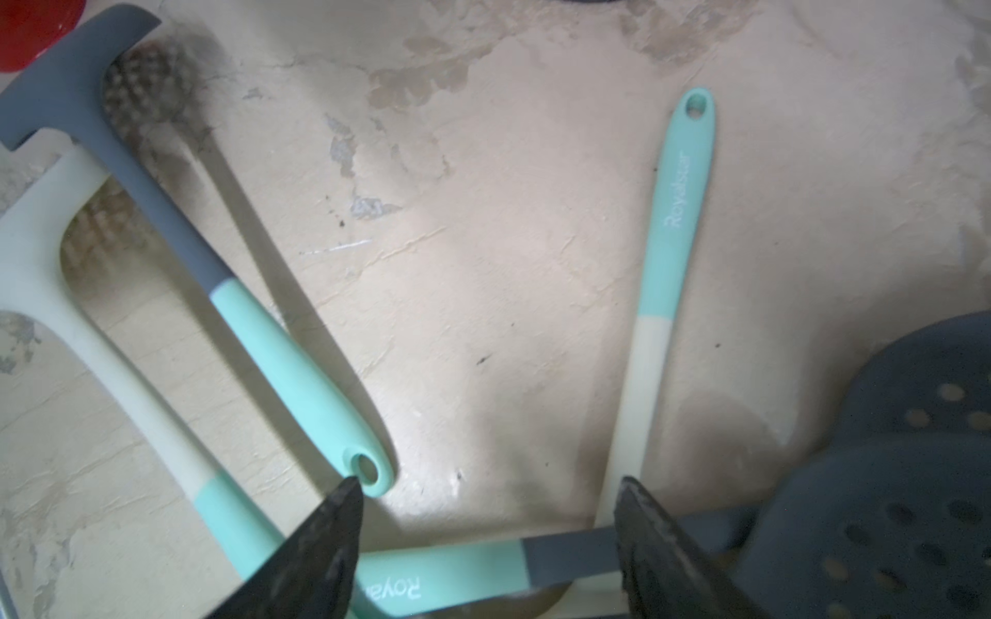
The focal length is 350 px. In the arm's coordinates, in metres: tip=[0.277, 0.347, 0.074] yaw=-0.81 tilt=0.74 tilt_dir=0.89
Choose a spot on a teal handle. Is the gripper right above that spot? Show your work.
Teal handle: pixel (328, 418)
Going straight down, the gripper lands at: (506, 469)
Error right in the image ≈ -0.077 m
Error up in the image ≈ 0.019 m
Image right, in the arm's axes = (cos(yaw), sin(yaw)) = (cos(-0.81), sin(-0.81)) = (0.689, -0.724)
Image up, in the arm's axes = (-sin(yaw), cos(yaw)) = (0.724, 0.689)
Move = error right × image right + error up × image up = -0.077 × (0.689, -0.724) + 0.019 × (0.724, 0.689) = (-0.039, 0.069) m
New position = tip + move = (0.277, 0.347) + (-0.039, 0.069) = (0.238, 0.416) m
Distance to move = √((-0.039)² + 0.069²) = 0.079 m
Lined up (within 0.02 m)? 0.079 ≥ 0.02, so no
